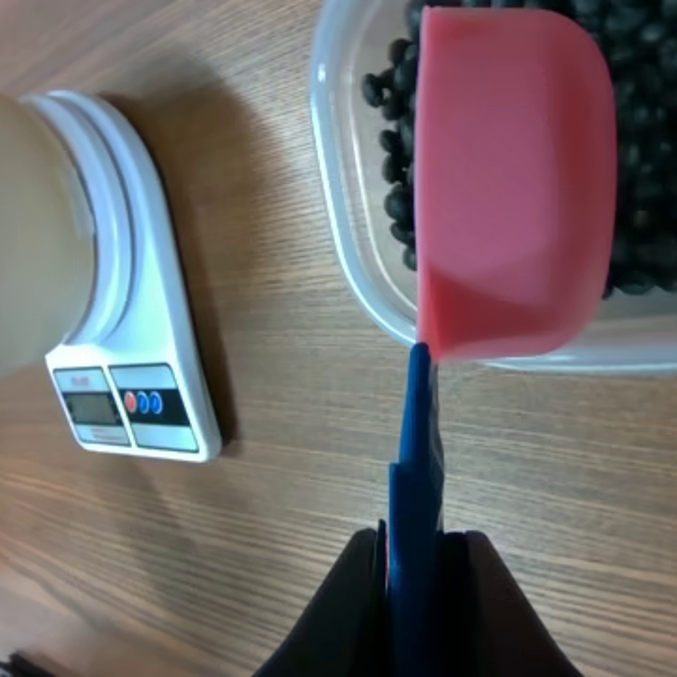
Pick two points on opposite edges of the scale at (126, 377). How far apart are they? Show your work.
True span ≈ 21.6 cm
Edges: (62, 91), (146, 456)
Apparent span = √((146 − 62)² + (456 − 91)²) = 375 px
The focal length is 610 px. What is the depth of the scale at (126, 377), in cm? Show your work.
Depth = focal length × true span / apparent span = 610 × 21.6 / 375 = 35.1 cm
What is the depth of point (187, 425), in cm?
34.3
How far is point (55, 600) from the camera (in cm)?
55.6
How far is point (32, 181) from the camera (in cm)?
27.8
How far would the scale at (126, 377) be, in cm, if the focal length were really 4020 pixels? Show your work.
Depth = focal length × true span / apparent span = 4020 × 21.6 / 375 = 231.6 cm
